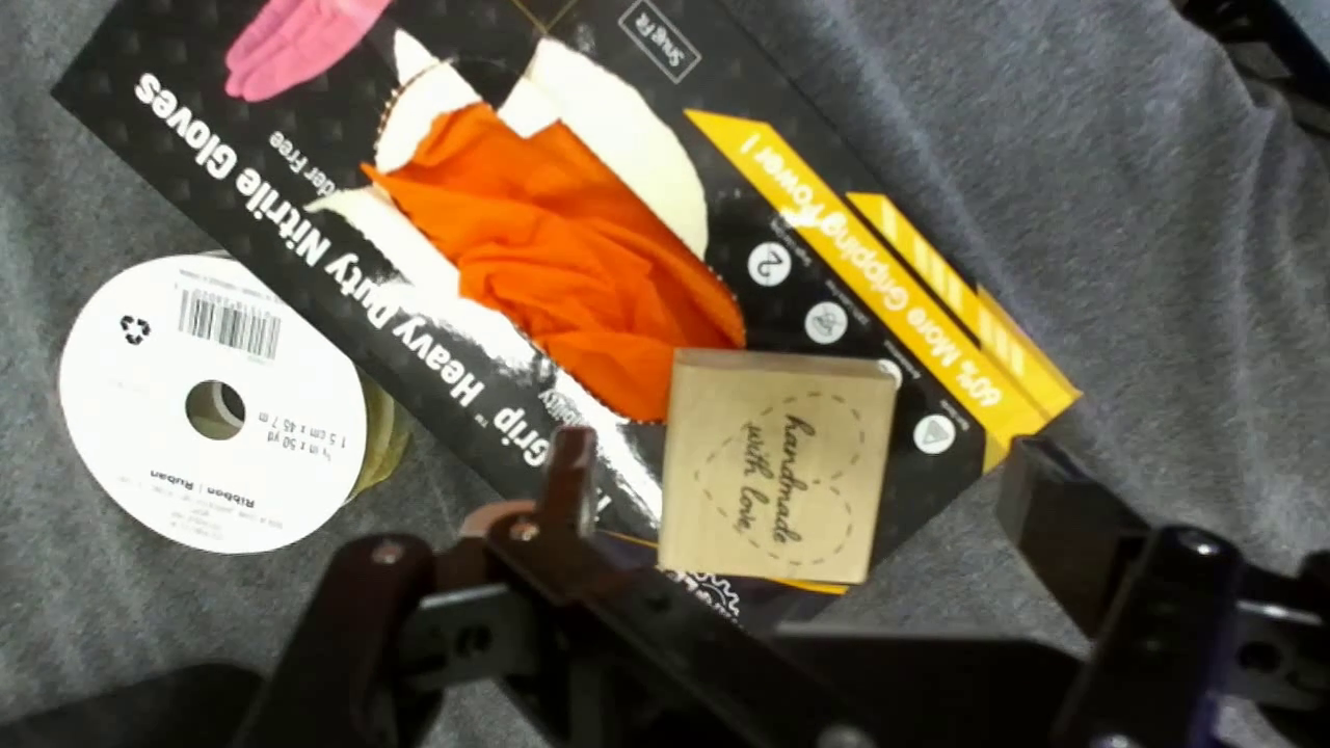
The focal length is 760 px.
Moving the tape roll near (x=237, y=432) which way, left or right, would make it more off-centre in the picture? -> left
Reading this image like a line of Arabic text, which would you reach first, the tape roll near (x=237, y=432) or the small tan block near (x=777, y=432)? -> the small tan block
